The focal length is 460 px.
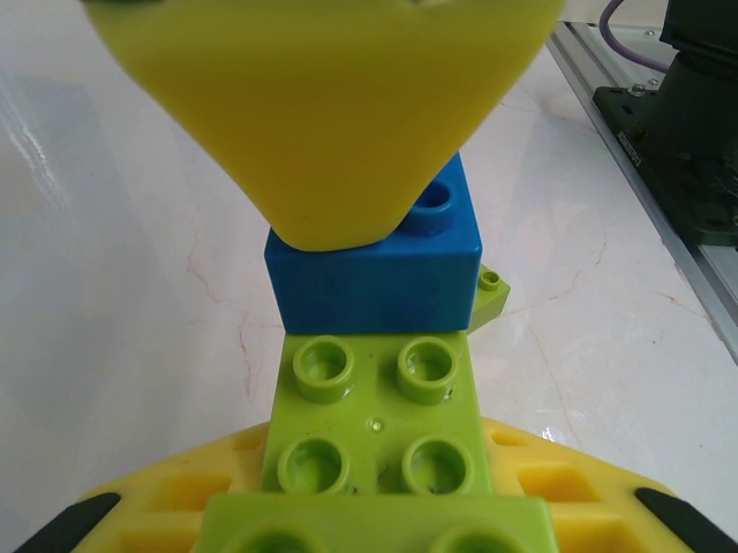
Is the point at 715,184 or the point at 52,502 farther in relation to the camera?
the point at 715,184

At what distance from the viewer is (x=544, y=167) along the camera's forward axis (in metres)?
0.317

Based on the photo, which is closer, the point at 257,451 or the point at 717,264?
the point at 257,451

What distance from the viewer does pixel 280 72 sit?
0.036m

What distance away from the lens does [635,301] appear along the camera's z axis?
0.232 meters

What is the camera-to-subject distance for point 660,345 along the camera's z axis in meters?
0.213

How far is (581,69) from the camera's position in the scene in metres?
0.450

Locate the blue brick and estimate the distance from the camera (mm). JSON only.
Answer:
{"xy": [375, 271], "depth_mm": 66}

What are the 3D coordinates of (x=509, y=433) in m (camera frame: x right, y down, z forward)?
(0.025, 0.029, 0.082)

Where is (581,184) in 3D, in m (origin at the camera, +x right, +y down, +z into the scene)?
(0.143, -0.061, 0.305)

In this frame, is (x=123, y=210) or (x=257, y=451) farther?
(x=123, y=210)

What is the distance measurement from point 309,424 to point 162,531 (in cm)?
2.3

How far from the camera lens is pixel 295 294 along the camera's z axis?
0.069 metres

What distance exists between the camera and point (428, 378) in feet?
0.235

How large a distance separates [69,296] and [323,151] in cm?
22.2

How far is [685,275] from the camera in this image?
247mm

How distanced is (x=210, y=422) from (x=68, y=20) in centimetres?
50.5

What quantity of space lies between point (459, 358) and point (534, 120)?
347 mm
